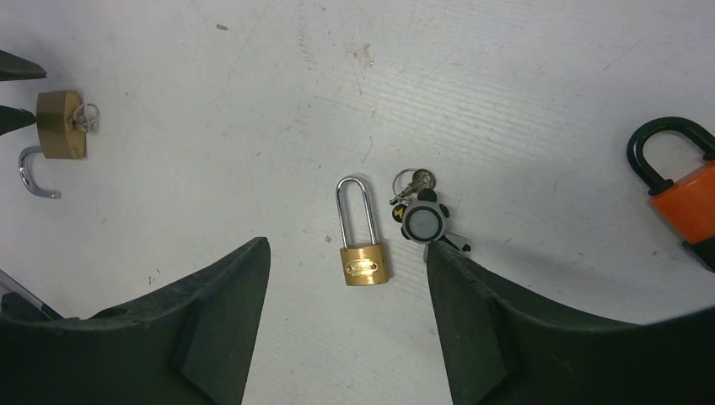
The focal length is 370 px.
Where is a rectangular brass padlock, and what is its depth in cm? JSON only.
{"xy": [63, 139], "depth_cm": 35.4}
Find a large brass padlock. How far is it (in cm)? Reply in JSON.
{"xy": [366, 272], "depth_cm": 24.3}
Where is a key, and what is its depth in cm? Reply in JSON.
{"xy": [423, 176], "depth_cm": 23.1}
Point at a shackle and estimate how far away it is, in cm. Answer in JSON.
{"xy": [676, 124], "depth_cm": 17.2}
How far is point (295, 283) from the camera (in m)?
0.280
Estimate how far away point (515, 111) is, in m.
0.208
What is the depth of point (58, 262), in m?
0.407
